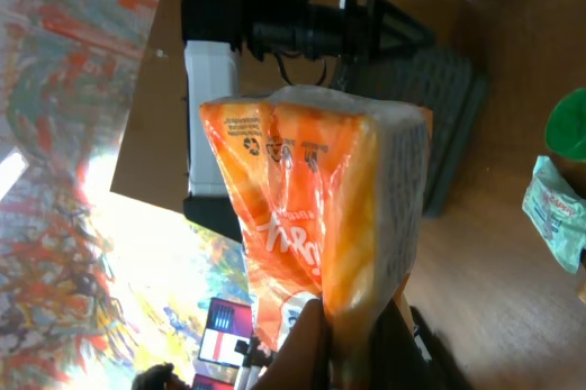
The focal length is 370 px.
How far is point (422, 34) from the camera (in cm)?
39.6
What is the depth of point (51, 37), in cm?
263.1
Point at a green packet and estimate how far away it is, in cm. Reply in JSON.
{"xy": [562, 214], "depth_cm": 39.3}
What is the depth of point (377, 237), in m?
0.079
